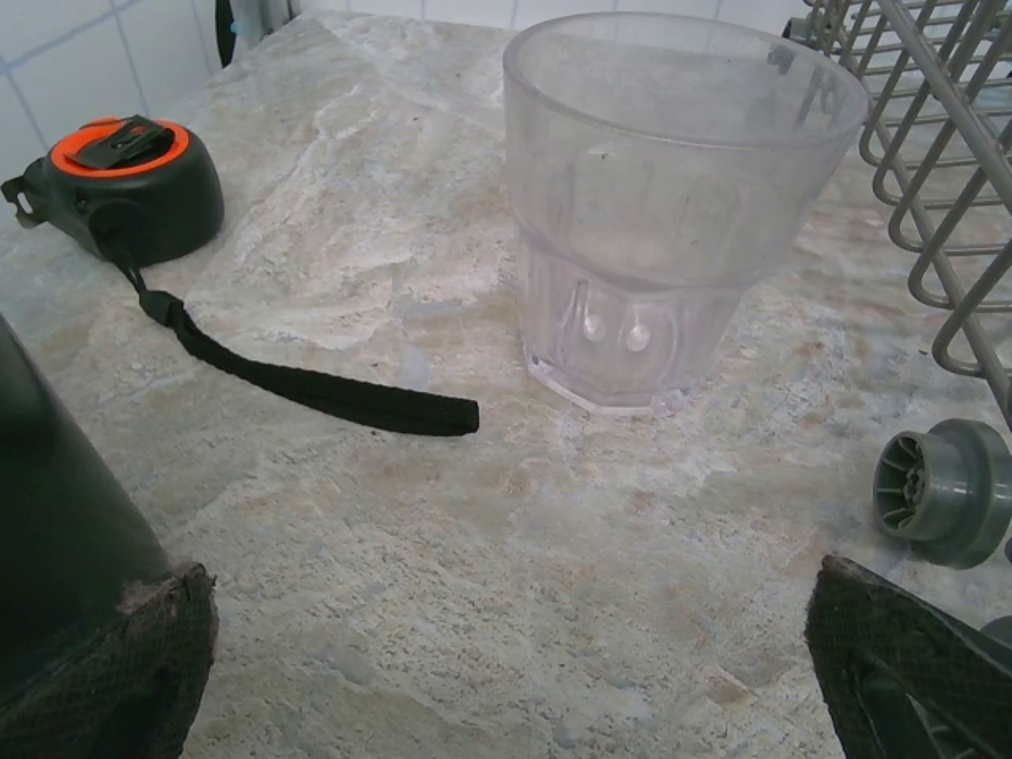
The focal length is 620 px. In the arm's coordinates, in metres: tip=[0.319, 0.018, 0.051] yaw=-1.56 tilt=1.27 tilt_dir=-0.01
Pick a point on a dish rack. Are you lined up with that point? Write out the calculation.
Dish rack: at (925, 56)
Spot straight below the gripper: (496, 701)
Offset right in the picture ≈ 0.123 m
Offset up in the picture ≈ 0.153 m
Picture right, in the arm's axes = (cos(yaw), sin(yaw)) = (cos(-1.56), sin(-1.56)) = (0.011, -1.000)
Picture up, in the arm's axes = (-sin(yaw), cos(yaw)) = (1.000, 0.011)
Move = offset right · picture right + offset up · picture up = 0.123 · (0.011, -1.000) + 0.153 · (1.000, 0.011) = (0.154, -0.121) m
Target = tip + move = (0.319, 0.018) + (0.154, -0.121) = (0.473, -0.103) m
Distance to move = √(0.154² + (-0.121)²) = 0.196 m
Lined up (within 0.02 m)? 0.196 ≥ 0.02, so no
